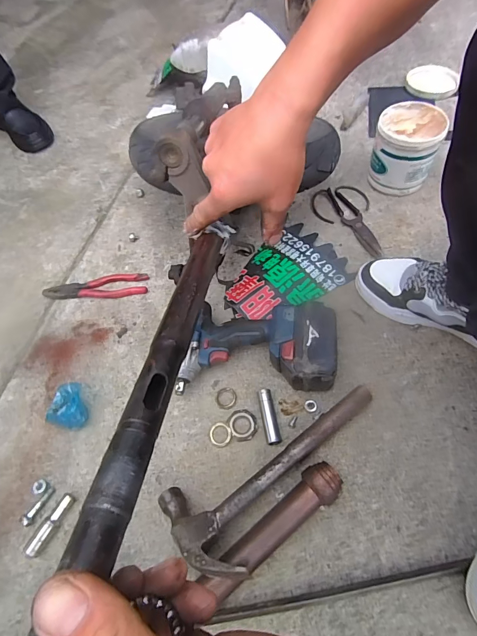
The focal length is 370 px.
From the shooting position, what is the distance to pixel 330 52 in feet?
0.948

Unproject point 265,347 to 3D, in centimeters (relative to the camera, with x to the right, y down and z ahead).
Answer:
(4.5, 4.8, 60.6)

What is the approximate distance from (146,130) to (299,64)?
432 millimetres

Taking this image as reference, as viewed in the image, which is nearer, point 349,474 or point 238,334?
point 349,474

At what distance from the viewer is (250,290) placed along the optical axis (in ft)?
2.122

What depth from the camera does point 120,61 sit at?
3.502 feet

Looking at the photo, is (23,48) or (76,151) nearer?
(76,151)

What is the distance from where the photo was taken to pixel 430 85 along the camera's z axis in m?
0.890

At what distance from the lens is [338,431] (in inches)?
20.36

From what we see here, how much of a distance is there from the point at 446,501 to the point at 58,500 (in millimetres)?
517

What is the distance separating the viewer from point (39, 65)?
110.8cm

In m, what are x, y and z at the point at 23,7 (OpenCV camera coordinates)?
(-0.751, -1.086, 1.293)

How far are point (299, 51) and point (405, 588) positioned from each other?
0.561m

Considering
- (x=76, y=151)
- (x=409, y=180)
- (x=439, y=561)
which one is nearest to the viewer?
(x=439, y=561)

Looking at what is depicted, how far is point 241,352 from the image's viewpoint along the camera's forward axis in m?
0.604

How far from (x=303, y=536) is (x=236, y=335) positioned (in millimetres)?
282

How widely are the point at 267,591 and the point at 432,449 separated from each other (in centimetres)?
27.8

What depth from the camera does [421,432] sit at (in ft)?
1.686

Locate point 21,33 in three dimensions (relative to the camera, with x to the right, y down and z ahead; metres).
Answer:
(-0.708, -0.930, 1.207)

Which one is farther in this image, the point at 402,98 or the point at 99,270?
the point at 402,98

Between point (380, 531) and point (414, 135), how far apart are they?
0.691m

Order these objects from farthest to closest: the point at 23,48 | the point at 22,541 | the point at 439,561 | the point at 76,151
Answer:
the point at 23,48
the point at 76,151
the point at 22,541
the point at 439,561

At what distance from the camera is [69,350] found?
637mm
